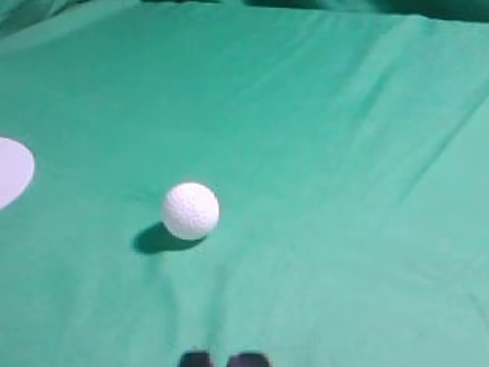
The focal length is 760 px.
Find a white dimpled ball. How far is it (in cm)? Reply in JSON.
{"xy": [190, 209], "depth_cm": 52.0}
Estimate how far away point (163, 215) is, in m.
0.532
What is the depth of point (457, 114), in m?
0.611
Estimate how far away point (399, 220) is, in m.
0.514
